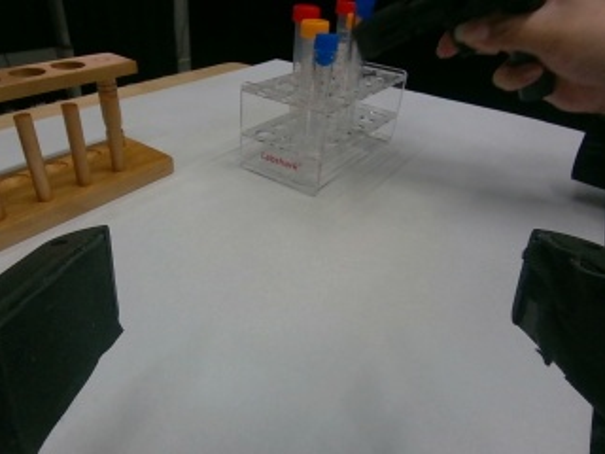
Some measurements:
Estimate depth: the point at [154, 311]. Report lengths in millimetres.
216 millimetres.
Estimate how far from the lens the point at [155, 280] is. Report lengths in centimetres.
23.5 centimetres.
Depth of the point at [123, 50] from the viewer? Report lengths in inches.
89.2 inches.
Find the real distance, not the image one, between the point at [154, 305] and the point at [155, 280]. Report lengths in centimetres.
2.1 centimetres.
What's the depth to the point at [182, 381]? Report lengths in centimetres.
18.3 centimetres.
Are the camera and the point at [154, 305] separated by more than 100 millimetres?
Yes.
